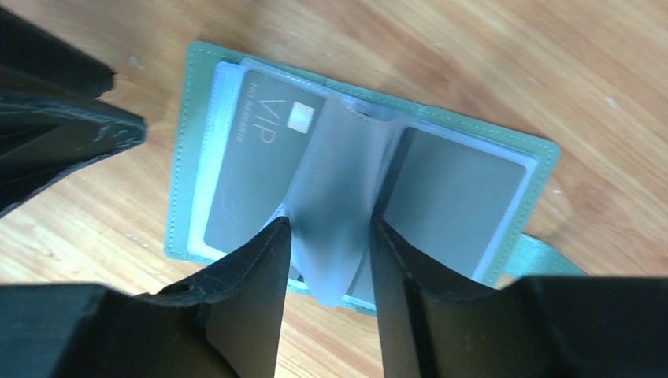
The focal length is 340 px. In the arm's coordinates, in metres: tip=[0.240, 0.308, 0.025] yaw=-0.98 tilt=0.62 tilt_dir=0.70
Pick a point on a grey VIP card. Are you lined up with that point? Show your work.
Grey VIP card: at (255, 168)
Going straight down, the gripper lands at: (317, 227)
Error right in the picture ≈ -0.027 m
Error up in the picture ≈ 0.026 m
Picture right, in the arm's axes = (cos(yaw), sin(yaw)) = (cos(-0.98), sin(-0.98)) = (0.557, -0.830)
Picture up, in the arm's axes = (-sin(yaw), cos(yaw)) = (0.830, 0.557)
Move = error right × picture right + error up × picture up = -0.027 × (0.557, -0.830) + 0.026 × (0.830, 0.557) = (0.007, 0.037) m
Goal = tip + move = (0.240, 0.308) + (0.007, 0.037) = (0.247, 0.345) m
Length of the move = √(0.007² + 0.037²) = 0.038 m
Lined up (within 0.02 m)? 0.038 ≥ 0.02, so no
